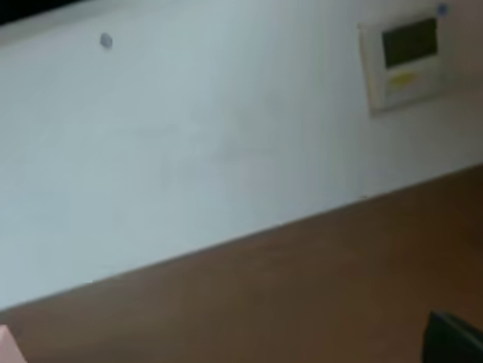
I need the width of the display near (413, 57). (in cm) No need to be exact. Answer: 5
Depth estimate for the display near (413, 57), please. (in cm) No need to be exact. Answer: 60
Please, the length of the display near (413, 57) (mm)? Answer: 77
